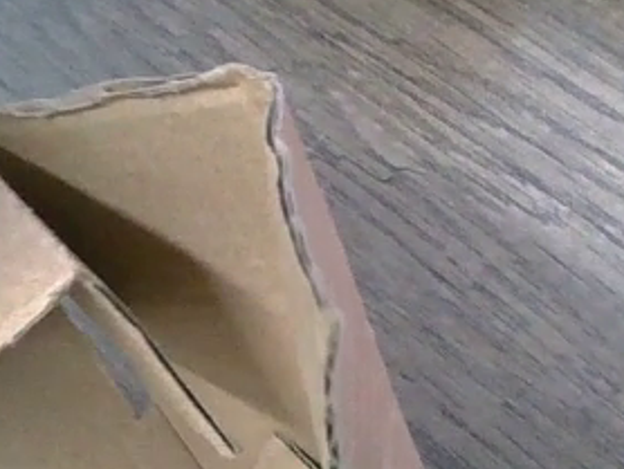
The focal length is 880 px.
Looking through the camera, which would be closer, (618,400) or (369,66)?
(618,400)

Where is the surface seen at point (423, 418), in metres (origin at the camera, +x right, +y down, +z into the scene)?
(0.023, 0.038, 0.181)

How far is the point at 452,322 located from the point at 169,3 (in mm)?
119

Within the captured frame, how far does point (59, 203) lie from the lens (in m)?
0.119

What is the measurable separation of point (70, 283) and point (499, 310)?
0.395 ft

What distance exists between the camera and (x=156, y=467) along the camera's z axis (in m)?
0.144

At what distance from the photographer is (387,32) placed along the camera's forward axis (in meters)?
0.234

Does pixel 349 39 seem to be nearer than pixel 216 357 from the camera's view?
No

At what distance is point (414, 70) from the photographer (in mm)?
227

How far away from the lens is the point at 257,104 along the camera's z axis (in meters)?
0.094

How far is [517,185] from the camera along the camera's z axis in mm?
209

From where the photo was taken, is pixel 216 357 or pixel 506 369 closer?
pixel 216 357

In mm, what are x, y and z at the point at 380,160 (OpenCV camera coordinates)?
(17, -18, 214)

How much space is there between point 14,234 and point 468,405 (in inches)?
4.43

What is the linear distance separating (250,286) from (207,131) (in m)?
0.025

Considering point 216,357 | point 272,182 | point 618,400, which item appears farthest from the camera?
point 618,400

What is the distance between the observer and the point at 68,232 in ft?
0.406

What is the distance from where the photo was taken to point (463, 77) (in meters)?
0.226

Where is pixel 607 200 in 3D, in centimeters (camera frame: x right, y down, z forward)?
(7.0, -0.8, 20.6)

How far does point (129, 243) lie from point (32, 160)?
0.054ft

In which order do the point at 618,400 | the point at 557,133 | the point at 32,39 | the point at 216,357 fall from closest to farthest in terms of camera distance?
1. the point at 216,357
2. the point at 618,400
3. the point at 557,133
4. the point at 32,39

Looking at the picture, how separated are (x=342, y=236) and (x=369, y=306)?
19mm

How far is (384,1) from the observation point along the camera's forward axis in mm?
240
